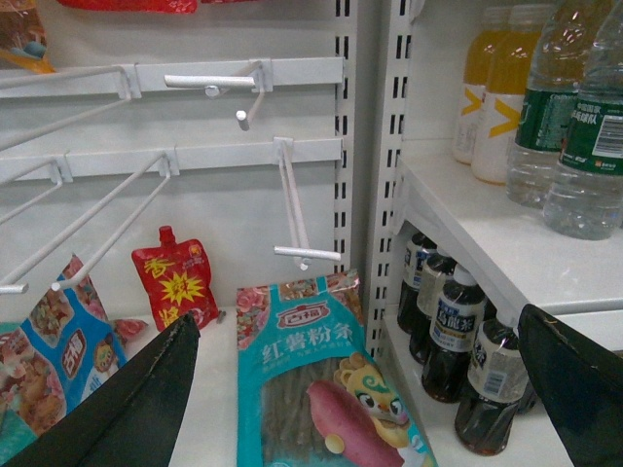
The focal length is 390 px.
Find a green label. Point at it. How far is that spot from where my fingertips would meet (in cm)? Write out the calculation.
Where the fingertips would meet: pixel (354, 332), depth ≈ 10.0 cm
Green label: pixel (546, 112), depth ≈ 36.2 cm
Ahead = object depth - fingertip depth = 36.2 - 10.0 = 26.2 cm
Right of the fingertips ≈ 20.3 cm
Down from the fingertips ≈ -14.7 cm
Distance = √(ahead² + right² + down²) = √(26.2² + 20.3² + (-14.7)²) = 36.3 cm
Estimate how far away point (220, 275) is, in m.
0.62
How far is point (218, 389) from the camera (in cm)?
50.2
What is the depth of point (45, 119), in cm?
46.3
